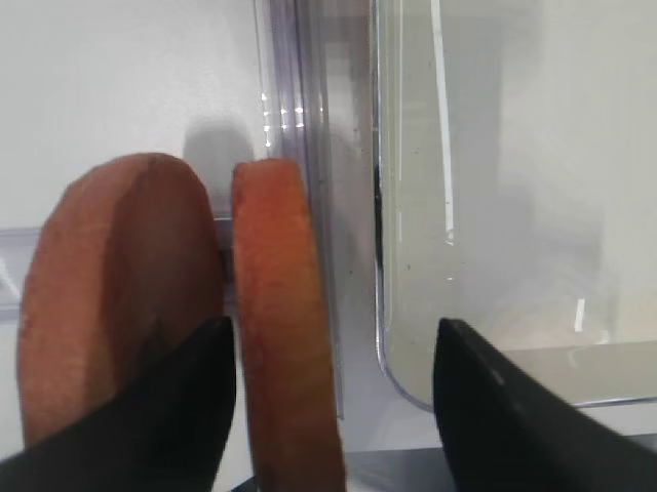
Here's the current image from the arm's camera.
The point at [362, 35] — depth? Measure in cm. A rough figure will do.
16 centimetres
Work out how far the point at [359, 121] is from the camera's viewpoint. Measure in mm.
171 millimetres
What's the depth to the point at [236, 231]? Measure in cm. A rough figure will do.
10 centimetres
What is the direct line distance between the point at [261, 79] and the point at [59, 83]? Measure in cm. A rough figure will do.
7 centimetres
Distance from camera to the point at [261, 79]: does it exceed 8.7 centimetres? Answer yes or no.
yes
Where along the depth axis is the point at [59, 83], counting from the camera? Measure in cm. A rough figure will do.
17 centimetres
